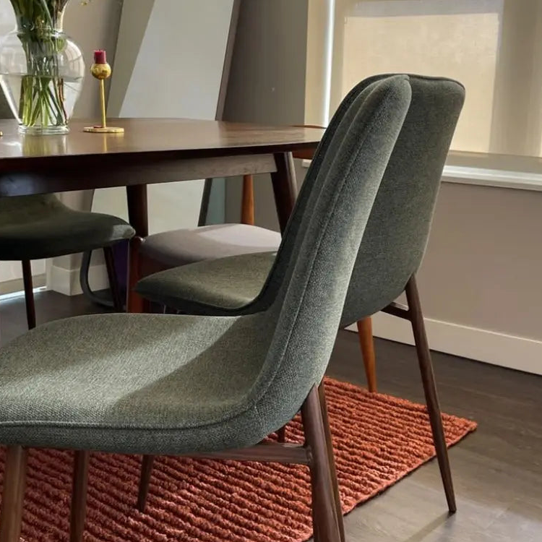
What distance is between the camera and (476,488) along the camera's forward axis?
184 cm

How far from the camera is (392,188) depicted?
1.30m

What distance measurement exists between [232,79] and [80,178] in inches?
81.6

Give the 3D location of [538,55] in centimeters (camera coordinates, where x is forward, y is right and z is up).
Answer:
(253, 82, 66)

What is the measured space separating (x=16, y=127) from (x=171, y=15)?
1.64m

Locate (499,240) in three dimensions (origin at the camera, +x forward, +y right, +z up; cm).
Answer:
(263, 73, 10)

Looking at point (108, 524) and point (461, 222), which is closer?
point (108, 524)

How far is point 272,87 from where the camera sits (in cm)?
315

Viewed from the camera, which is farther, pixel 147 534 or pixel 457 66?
pixel 457 66

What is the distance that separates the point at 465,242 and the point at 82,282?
152 centimetres

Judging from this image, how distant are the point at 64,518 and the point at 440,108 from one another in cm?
106

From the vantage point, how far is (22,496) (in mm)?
929

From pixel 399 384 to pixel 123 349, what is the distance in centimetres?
146

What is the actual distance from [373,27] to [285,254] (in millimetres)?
1767

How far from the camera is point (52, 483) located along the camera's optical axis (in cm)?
180

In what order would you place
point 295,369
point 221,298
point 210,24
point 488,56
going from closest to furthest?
point 295,369 → point 221,298 → point 488,56 → point 210,24

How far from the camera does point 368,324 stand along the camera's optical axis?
226 centimetres

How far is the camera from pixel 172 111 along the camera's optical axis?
3.24 meters

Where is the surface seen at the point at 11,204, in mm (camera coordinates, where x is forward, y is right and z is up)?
(2413, -745, 189)

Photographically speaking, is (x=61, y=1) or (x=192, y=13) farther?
(x=192, y=13)

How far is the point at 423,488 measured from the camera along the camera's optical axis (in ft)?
6.00

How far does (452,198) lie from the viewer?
2.72 meters

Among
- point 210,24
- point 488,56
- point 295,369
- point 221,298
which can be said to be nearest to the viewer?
point 295,369
